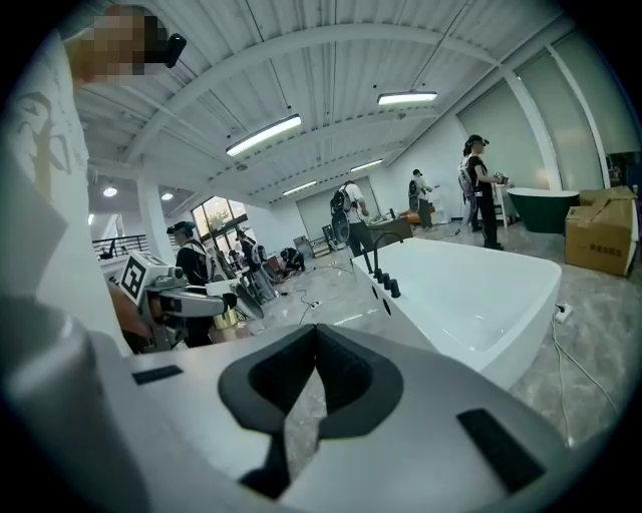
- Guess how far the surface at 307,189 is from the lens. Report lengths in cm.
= 500.1
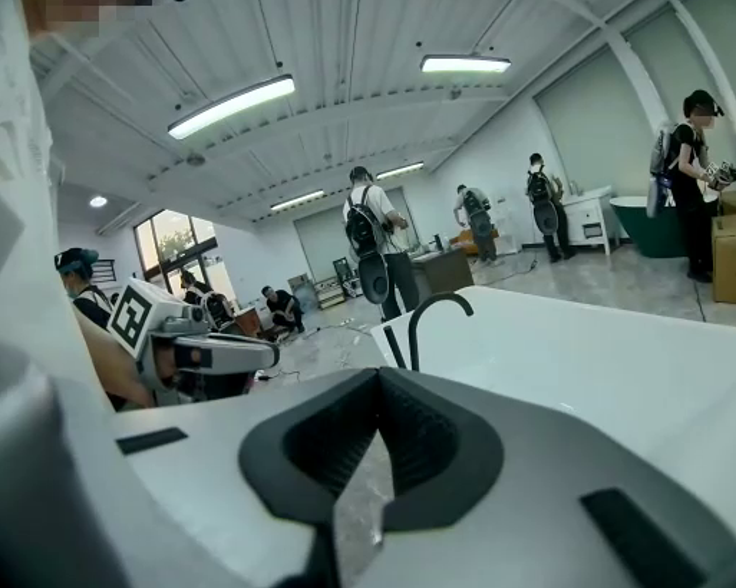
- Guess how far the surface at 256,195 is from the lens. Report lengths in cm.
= 400.6
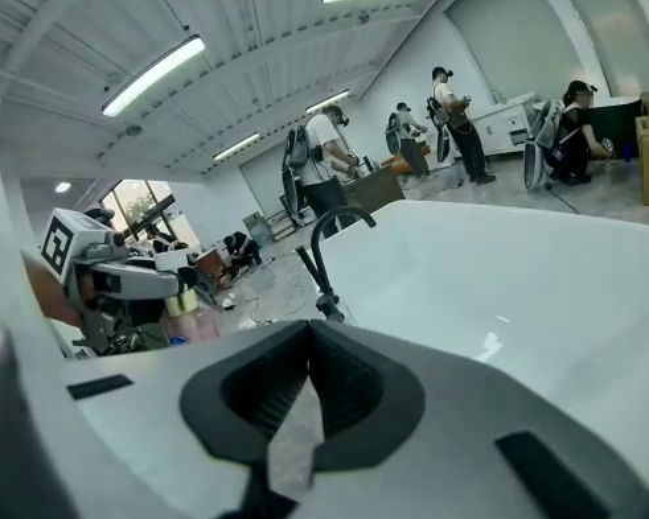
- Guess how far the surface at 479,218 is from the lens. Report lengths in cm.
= 67.7
